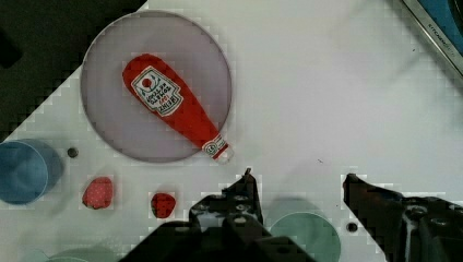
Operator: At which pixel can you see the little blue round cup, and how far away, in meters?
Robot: [21, 169], 0.538 m
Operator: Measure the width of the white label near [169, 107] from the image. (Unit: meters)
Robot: ~0.072 m
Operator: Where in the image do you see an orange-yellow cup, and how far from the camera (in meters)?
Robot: no orange-yellow cup visible
